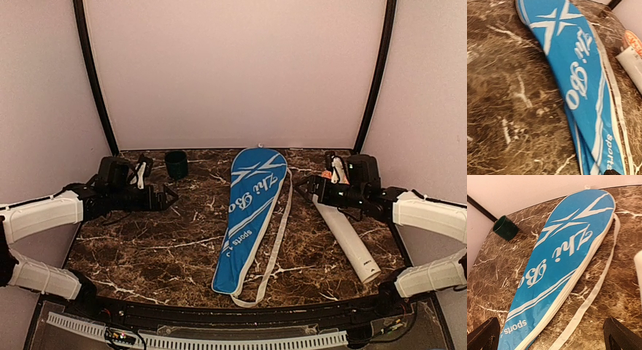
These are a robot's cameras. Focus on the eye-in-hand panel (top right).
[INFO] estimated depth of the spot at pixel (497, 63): 11 in.
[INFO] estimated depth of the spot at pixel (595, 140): 11 in.
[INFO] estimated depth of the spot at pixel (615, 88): 17 in.
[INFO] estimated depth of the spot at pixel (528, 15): 14 in.
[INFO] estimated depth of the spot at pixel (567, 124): 12 in.
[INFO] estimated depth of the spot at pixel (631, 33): 23 in.
